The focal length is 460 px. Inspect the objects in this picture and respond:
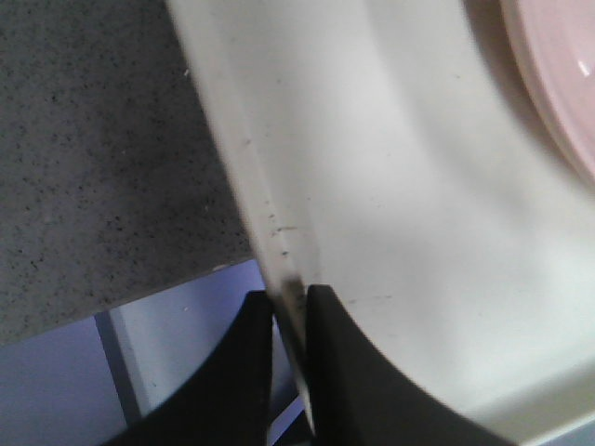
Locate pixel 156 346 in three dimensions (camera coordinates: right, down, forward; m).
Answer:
(-0.290, 0.322, 1.025)

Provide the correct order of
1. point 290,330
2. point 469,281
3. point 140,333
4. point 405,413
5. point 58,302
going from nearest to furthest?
1. point 405,413
2. point 290,330
3. point 469,281
4. point 58,302
5. point 140,333

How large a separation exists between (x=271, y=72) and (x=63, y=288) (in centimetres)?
21.7

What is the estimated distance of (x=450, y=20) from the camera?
0.433 ft

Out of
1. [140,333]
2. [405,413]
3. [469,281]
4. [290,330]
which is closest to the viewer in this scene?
[405,413]

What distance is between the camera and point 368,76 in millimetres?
130

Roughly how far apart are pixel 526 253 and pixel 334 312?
74 mm

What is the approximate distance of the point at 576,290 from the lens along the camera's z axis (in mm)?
142

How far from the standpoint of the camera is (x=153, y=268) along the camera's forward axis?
0.916ft

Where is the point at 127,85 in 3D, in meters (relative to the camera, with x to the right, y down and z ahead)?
(-0.099, -0.073, 0.286)

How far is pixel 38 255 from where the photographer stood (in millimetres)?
278

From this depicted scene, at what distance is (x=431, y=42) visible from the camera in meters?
0.131

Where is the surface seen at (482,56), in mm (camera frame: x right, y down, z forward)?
(57, -42, 133)

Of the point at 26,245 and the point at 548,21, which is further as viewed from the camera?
the point at 26,245

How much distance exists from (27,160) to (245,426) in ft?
0.898

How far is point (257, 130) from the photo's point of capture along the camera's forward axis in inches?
5.02

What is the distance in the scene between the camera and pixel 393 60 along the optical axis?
13.0 cm

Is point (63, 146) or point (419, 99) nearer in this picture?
point (419, 99)

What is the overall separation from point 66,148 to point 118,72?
0.057 m

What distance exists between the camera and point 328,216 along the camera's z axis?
13.0 centimetres

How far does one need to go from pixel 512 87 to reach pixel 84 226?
242mm

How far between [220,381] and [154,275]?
217 millimetres

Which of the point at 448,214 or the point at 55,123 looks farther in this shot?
the point at 55,123
